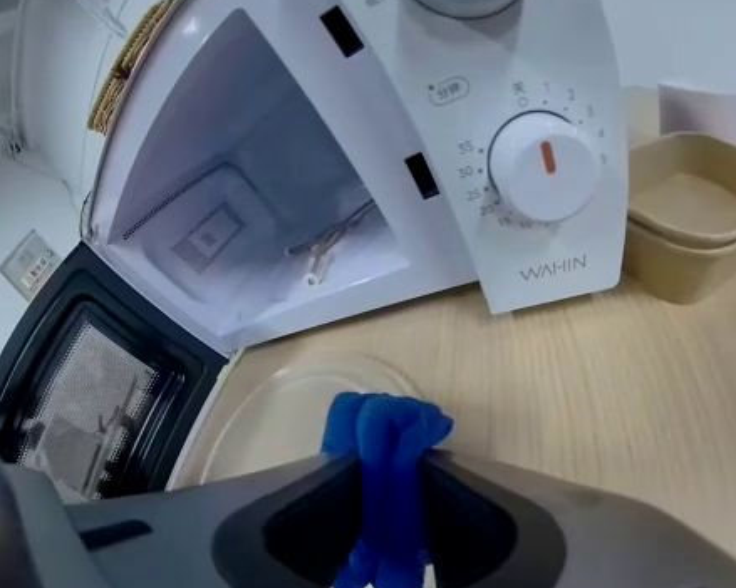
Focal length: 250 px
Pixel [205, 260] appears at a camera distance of 14.0 in.
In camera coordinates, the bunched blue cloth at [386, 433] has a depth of 3.5 in.
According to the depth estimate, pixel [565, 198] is 3.0 in from the camera.
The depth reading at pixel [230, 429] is 9.3 in.
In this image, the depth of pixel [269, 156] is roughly 15.9 in.
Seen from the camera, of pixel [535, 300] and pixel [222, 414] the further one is pixel [222, 414].
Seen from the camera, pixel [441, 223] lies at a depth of 5.8 in.
